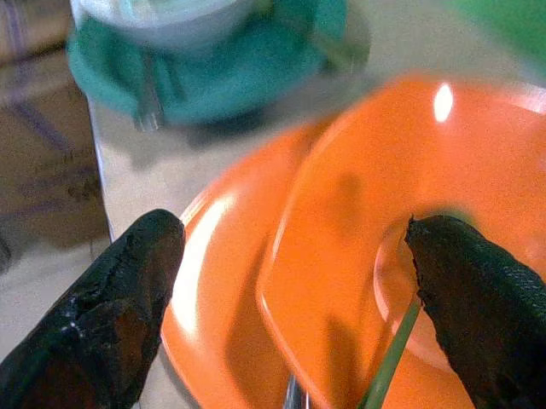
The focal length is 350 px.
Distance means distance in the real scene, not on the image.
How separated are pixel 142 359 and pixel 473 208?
18.4 cm

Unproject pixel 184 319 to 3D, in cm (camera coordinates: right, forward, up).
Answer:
(-4.7, 18.3, -6.3)

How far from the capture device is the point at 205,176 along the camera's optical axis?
9.44 inches

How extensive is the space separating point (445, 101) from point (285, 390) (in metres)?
0.170

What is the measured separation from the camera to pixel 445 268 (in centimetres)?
8.3

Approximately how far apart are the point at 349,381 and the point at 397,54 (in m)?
0.262

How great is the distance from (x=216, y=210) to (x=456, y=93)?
151mm

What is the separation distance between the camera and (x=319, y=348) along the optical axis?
14.4 cm

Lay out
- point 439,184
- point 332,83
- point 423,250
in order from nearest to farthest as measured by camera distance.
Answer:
point 423,250
point 439,184
point 332,83

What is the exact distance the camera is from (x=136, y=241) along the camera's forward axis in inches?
3.11

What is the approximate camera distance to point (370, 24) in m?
0.314

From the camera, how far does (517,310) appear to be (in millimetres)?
62

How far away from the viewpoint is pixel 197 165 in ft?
0.805

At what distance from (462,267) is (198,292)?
0.477ft

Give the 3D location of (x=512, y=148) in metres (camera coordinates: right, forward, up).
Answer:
(0.127, 0.182, 0.027)

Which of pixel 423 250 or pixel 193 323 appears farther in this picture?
pixel 193 323

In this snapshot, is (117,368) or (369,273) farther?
(369,273)

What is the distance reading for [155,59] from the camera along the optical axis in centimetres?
27.5

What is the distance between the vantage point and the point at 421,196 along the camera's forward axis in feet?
0.637

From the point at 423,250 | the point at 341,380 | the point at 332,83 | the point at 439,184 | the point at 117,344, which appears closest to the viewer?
the point at 117,344

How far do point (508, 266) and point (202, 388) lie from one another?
148 millimetres

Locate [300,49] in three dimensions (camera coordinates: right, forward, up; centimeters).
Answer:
(2.2, 26.7, 11.7)

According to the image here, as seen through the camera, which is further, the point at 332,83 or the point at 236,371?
the point at 332,83
